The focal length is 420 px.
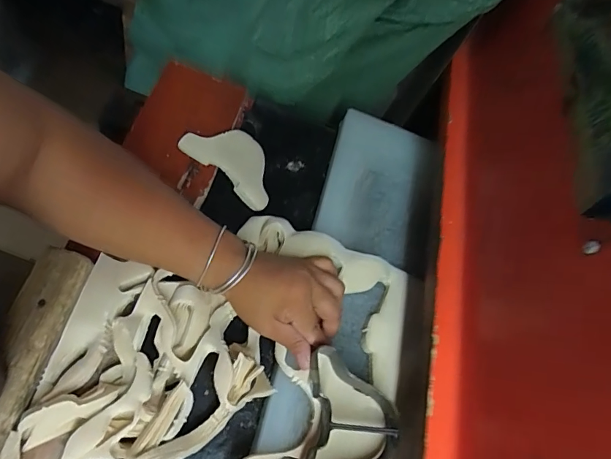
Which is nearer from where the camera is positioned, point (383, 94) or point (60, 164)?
point (60, 164)

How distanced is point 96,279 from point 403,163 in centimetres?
40.1

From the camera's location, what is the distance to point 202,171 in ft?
1.67

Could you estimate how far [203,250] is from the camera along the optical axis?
0.39 meters

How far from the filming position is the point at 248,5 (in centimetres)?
62.9

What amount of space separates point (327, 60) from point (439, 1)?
15.2 centimetres

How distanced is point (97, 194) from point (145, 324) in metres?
0.13

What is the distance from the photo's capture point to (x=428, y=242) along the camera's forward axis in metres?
0.52

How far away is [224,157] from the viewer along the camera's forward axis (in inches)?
19.69

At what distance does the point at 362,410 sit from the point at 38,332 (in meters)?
0.30

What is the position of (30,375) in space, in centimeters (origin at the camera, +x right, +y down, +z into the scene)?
(-22.3, 11.8, 33.9)

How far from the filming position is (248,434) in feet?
1.36

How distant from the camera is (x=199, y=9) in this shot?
67.8 centimetres

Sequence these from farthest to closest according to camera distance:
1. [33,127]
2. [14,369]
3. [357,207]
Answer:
[357,207] → [14,369] → [33,127]

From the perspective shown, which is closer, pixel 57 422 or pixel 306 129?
pixel 57 422

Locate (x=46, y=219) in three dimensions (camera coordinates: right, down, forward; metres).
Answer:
(-0.210, -0.008, 0.340)

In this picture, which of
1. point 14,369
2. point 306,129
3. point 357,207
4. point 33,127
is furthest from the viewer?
point 306,129

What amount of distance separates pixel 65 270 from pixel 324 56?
390mm

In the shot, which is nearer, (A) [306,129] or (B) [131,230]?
(B) [131,230]

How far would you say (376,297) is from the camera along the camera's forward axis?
18.69 inches

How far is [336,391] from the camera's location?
413 millimetres

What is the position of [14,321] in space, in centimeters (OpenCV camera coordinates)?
(-24.0, 7.6, 34.5)

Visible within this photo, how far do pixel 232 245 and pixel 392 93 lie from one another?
0.39 meters
